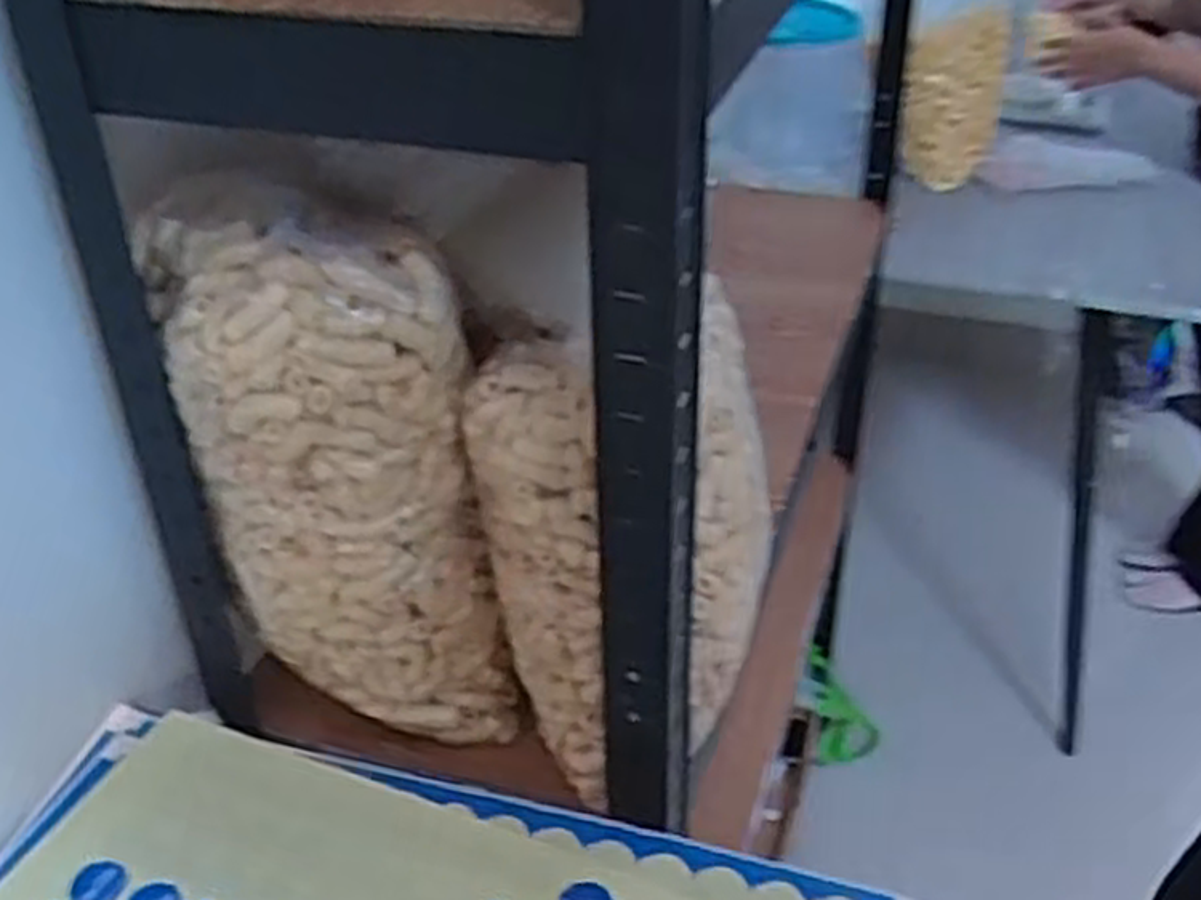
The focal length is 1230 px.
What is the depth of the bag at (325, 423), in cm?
67.5
